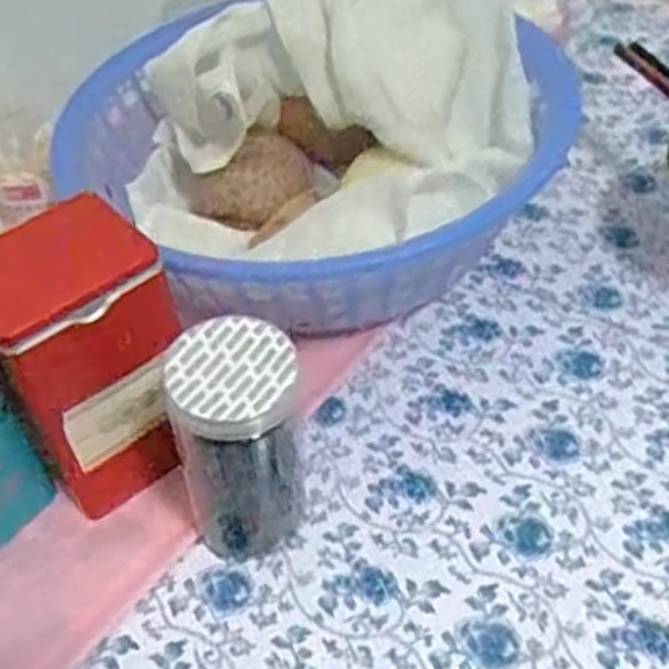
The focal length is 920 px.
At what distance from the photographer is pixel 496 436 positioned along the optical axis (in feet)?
1.660

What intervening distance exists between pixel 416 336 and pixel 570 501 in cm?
14.3

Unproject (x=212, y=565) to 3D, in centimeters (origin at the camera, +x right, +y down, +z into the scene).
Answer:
(-6.1, 11.6, 46.1)

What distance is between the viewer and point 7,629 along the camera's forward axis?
1.471 feet

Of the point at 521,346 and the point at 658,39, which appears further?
the point at 658,39

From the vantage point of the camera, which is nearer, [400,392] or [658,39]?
[400,392]

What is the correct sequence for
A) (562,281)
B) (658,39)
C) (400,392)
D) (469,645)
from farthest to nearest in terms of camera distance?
(658,39), (562,281), (400,392), (469,645)

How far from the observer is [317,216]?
0.525 meters

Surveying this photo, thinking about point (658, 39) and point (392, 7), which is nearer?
point (392, 7)

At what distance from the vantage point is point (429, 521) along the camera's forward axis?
471mm

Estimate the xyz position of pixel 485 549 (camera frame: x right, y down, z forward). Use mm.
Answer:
(75, 107, 457)

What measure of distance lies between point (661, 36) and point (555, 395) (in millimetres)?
434

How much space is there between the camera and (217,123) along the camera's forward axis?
615 millimetres

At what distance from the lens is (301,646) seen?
42.8 cm

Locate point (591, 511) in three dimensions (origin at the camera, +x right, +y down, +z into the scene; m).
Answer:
(0.130, 0.089, 0.466)

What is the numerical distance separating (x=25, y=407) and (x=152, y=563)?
10.1cm

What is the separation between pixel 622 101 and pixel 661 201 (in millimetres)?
122

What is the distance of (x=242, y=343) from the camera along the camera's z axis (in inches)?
15.67

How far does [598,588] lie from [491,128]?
30.7 centimetres

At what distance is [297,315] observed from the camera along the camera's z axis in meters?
0.514

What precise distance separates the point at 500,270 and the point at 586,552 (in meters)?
0.218

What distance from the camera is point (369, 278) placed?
0.484 metres

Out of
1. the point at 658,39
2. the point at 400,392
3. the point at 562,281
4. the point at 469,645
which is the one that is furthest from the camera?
the point at 658,39
